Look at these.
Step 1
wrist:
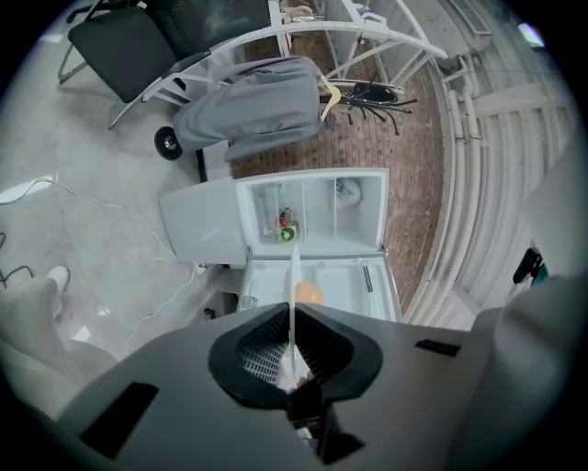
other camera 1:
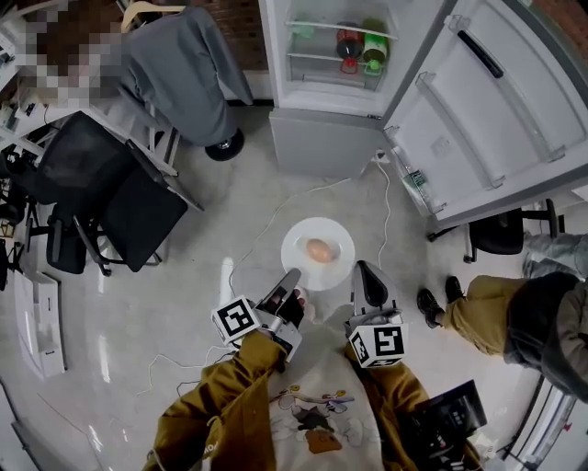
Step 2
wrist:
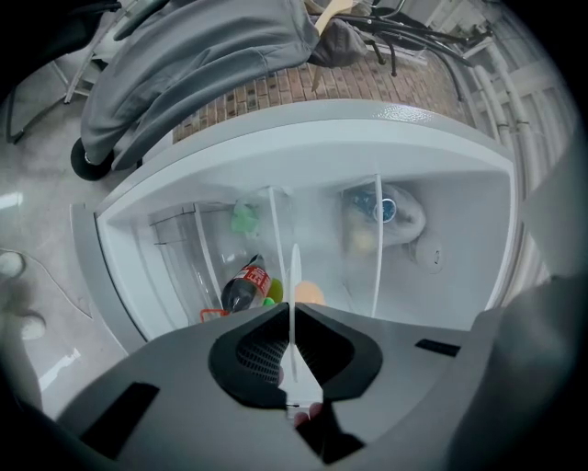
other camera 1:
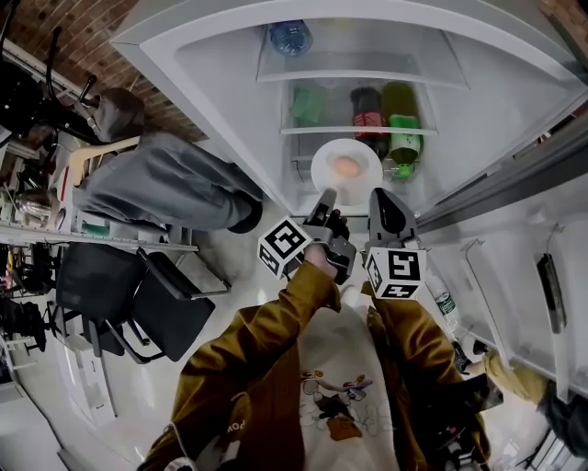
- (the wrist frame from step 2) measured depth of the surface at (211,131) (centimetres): 9
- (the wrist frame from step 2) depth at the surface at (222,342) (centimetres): 5
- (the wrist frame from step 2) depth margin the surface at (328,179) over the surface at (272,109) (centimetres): 19
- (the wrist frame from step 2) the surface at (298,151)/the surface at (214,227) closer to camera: surface at (298,151)
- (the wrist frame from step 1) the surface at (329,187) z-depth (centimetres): 106
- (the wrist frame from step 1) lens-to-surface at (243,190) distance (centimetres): 73
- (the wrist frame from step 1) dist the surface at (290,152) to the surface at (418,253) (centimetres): 177
